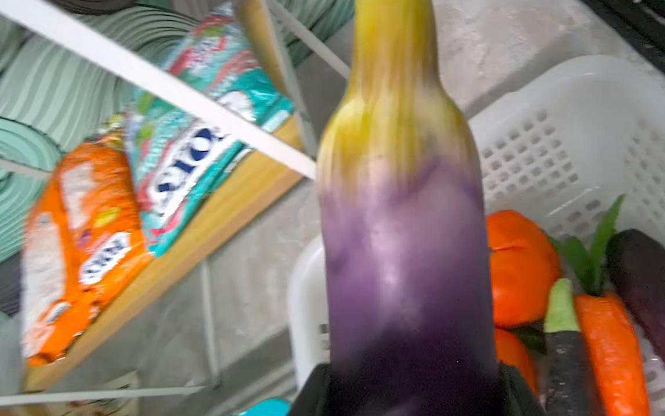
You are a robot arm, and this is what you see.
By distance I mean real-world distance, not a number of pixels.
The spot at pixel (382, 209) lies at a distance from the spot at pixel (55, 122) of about 67cm.
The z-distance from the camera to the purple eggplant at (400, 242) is 7cm.
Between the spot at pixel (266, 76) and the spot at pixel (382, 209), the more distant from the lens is the spot at pixel (266, 76).
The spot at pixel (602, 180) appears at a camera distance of 25cm.
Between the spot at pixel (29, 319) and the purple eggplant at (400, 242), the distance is 36cm.
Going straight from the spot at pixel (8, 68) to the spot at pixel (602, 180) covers 66cm.
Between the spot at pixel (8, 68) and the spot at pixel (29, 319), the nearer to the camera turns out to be the spot at pixel (29, 319).
